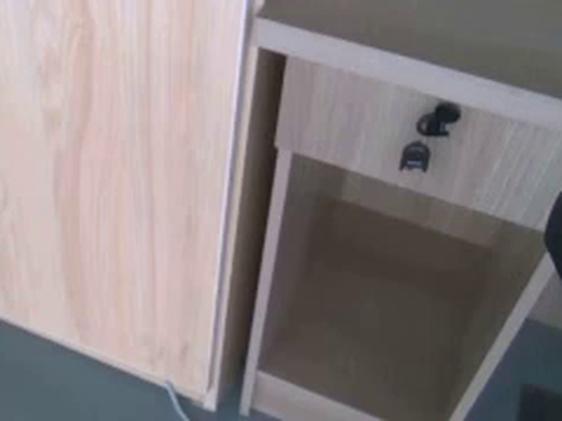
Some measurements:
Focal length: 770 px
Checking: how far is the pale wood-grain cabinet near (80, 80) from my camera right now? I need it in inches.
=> Close to 27.5 inches.
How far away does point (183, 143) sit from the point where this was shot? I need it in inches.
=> Depth: 28.1 inches.
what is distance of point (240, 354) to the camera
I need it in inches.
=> It's about 38.9 inches away.
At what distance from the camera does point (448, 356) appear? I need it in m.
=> 1.025 meters or so.
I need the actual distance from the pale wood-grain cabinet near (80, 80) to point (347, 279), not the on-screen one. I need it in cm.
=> I'd say 52.0 centimeters.
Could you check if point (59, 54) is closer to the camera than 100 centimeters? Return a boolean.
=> True
